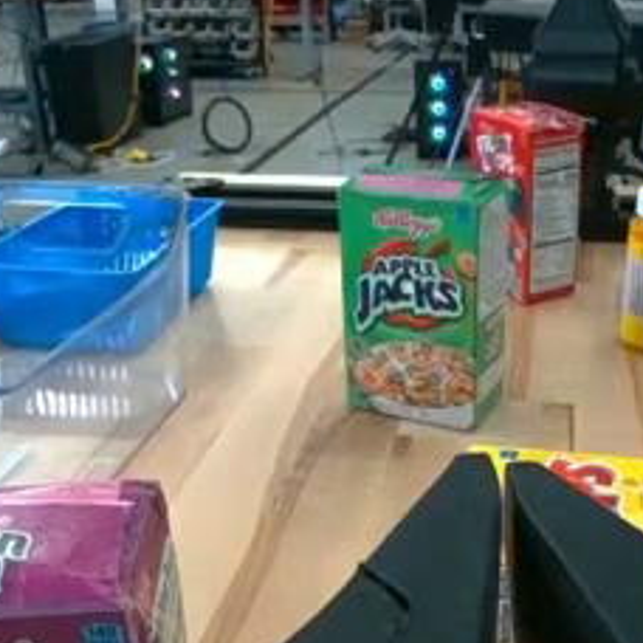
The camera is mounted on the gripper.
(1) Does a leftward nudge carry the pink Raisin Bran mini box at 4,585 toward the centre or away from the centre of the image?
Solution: away from the centre
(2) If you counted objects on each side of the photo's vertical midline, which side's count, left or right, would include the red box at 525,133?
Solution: right
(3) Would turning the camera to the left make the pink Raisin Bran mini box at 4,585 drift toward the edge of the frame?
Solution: no
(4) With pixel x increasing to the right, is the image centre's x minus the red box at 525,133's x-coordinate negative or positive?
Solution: negative
